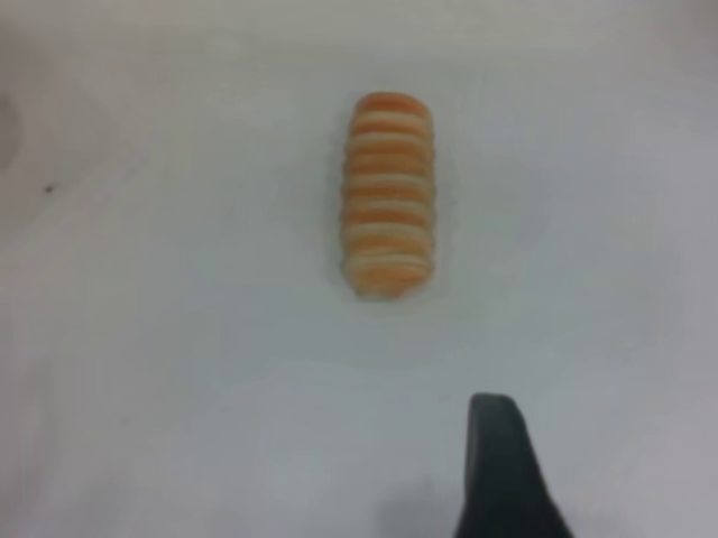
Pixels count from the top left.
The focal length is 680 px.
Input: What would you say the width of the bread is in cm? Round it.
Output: 6 centimeters
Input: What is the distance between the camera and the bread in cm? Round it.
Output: 44 centimeters
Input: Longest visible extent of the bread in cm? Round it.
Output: 14 centimeters
